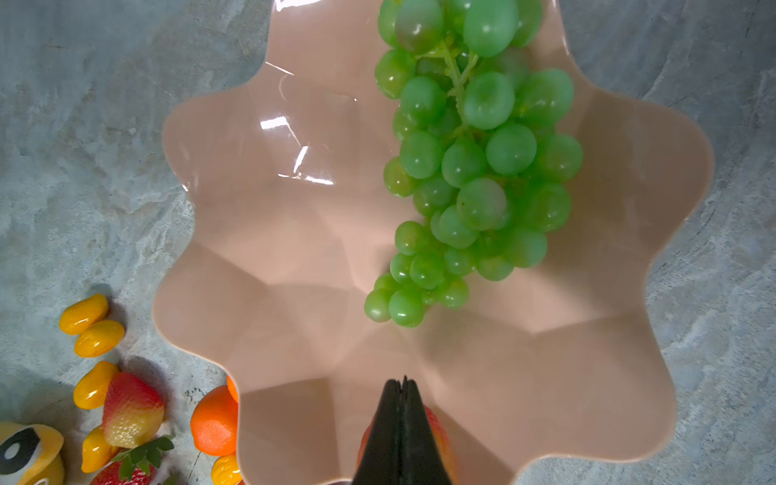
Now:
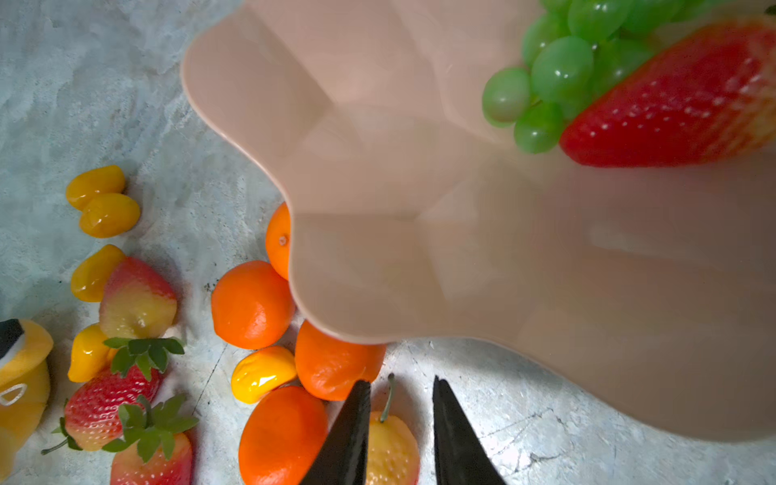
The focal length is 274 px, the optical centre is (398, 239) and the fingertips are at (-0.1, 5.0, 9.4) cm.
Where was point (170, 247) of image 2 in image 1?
[153, 360]
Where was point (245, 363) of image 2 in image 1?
[220, 462]
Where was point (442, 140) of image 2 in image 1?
[350, 310]
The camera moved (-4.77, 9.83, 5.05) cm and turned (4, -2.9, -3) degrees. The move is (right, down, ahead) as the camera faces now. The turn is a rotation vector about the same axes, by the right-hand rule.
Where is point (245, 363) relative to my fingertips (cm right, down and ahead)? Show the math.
In image 1: (220, 462)
Lens distortion: small, but non-square pixels can throw off triangulation
Estimated depth: about 14.5 cm
Right of the camera: about -8.2 cm
Down from the camera: about 6.2 cm
Offset = (right, down, depth) - fingertips = (-8.2, 6.2, 14.5) - (-0.1, 5.0, 9.4) = (-8.1, 1.2, 5.1) cm
Would closing now pinch that exact spot? no
